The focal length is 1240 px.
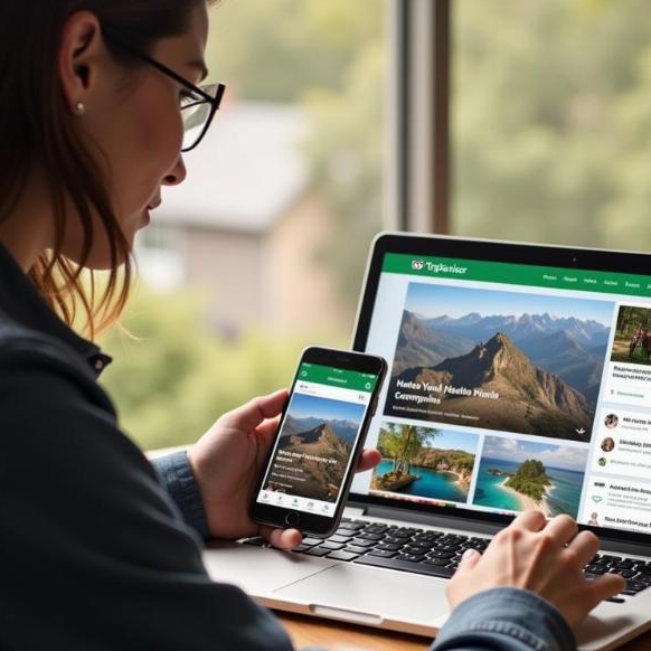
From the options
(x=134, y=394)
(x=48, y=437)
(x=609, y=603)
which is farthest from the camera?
(x=134, y=394)

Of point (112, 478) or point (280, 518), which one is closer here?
point (112, 478)

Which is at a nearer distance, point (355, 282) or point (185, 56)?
point (185, 56)

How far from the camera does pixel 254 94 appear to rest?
8.12 ft

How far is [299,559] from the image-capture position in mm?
1109

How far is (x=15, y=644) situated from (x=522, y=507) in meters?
0.62

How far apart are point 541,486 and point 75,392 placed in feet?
1.93

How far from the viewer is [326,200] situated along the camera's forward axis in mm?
2582

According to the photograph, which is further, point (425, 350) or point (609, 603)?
point (425, 350)

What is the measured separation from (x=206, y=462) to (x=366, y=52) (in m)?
1.45

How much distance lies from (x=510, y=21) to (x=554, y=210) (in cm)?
43

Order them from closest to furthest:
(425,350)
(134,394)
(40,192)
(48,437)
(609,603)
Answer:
(48,437), (40,192), (609,603), (425,350), (134,394)

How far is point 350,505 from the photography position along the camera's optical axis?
1.24 m

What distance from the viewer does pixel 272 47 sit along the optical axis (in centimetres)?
247

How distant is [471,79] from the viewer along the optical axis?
2.48m

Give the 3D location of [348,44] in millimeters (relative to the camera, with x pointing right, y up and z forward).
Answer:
(46, 561, 2458)

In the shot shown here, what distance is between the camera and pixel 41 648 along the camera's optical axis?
644mm

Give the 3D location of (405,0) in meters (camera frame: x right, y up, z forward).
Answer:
(0.15, 0.60, 2.28)

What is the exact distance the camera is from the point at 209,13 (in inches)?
37.8

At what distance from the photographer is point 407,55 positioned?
7.59 ft

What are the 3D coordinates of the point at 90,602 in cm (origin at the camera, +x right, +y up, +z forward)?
(-12, -14, 65)

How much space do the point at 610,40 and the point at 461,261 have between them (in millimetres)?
1665

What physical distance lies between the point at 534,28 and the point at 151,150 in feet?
6.17
